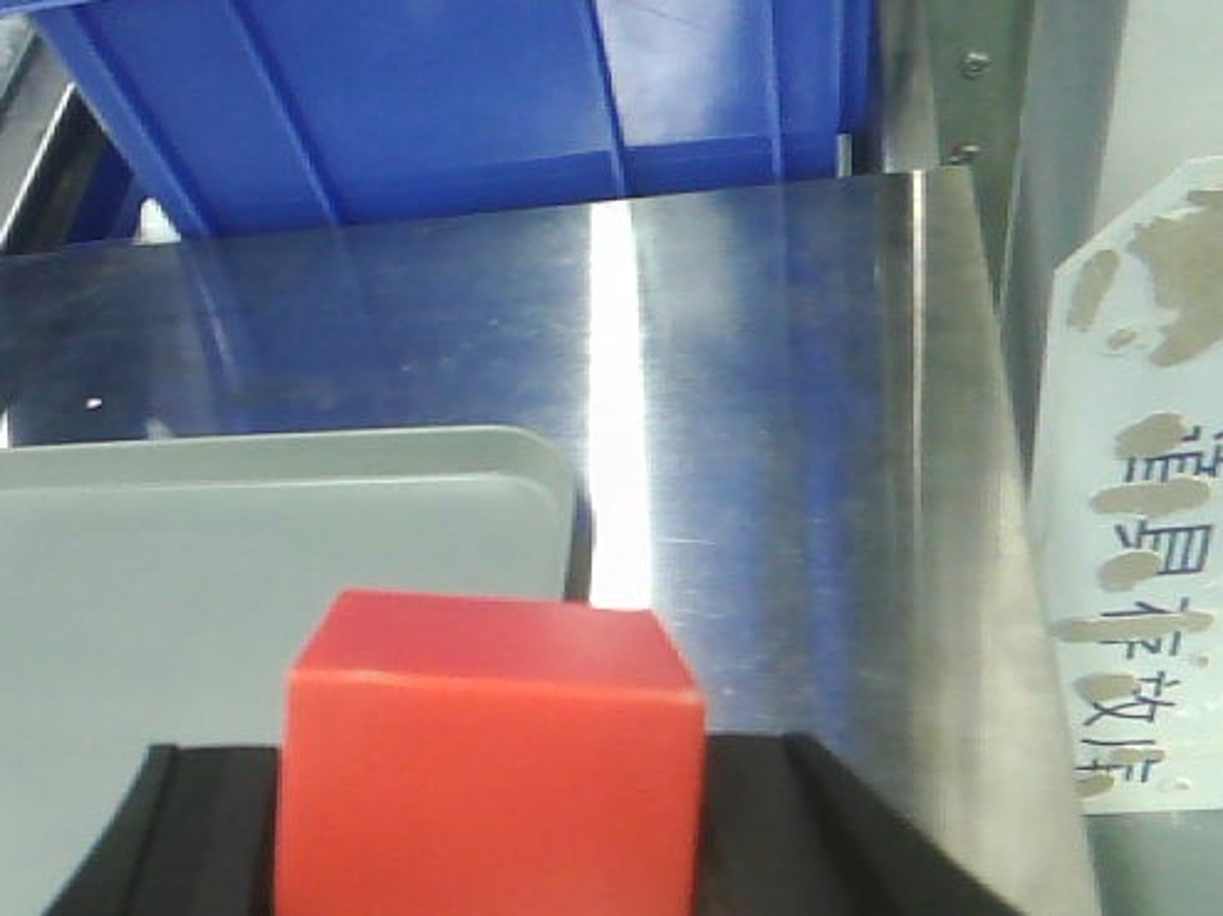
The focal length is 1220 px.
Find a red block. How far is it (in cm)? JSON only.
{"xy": [491, 805], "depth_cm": 9.8}
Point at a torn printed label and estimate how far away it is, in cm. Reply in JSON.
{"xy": [1159, 486], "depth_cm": 84.4}
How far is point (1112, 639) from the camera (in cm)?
95.6
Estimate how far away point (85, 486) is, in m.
0.46
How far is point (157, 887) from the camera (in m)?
0.09
